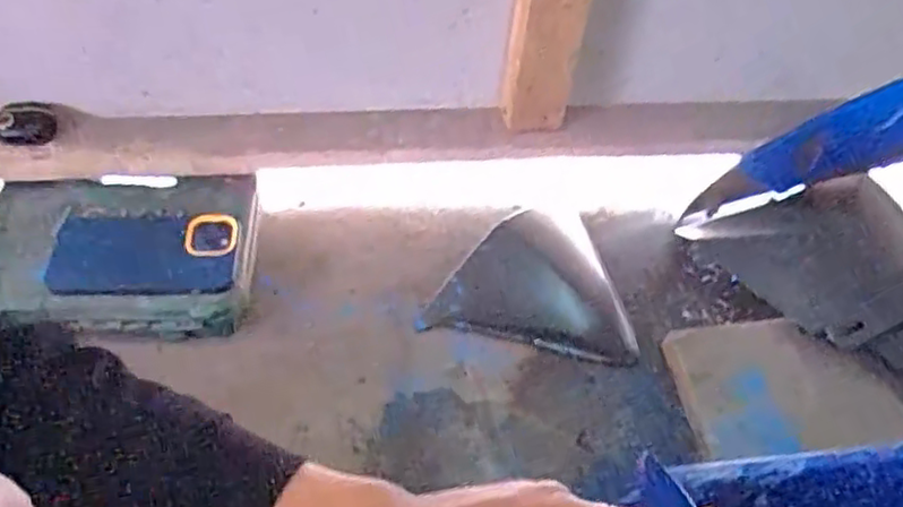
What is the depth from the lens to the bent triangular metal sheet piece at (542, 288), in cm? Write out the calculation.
Edges: (420, 313), (640, 352)
Actual span across the line of sight ≈ 22.4 cm
Span in the image = √((640 − 420)² + (352 − 313)²) = 223 px
Focal length ≈ 740 px
Distance = focal length × actual span ÷ span in the image = 740 × 22.4 ÷ 223 = 74.3 cm
